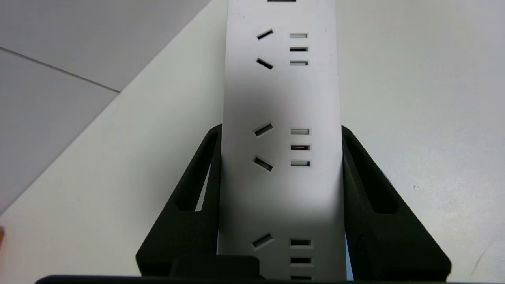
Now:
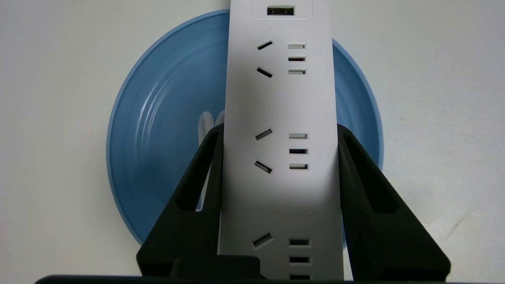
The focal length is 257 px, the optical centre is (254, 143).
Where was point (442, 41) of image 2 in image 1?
[428, 124]
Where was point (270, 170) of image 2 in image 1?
moved
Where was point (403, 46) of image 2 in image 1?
[400, 132]
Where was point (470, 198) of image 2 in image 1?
[480, 240]
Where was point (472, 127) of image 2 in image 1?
[467, 185]
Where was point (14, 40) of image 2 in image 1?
[109, 167]
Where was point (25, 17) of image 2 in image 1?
[113, 149]
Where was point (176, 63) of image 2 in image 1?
hidden
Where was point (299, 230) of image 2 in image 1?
moved
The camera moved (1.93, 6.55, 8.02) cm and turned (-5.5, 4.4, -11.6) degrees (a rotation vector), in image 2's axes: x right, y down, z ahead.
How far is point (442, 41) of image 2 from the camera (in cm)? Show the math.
Match in image 1: (428, 124)
Lens distortion: small
Corrected for the turn = (428, 124) rotated by (5.5, -4.4, 11.6) degrees = (404, 133)
Shift in y = 133 − 41 = 92 px
Pixels from centre = 133 − 143 = -10 px
Depth = (focal length × move down − pixels from centre × move ahead) ÷ shift = (257 × 6.55 − (-10) × 8.02) ÷ 92 = (1683.35 − (-80.2)) ÷ 92 = 1763.55 ÷ 92 = 19.2 cm
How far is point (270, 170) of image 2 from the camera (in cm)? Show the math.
Match in image 1: it moved, so can't triangulate
Estimated depth ≈ 11.3 cm
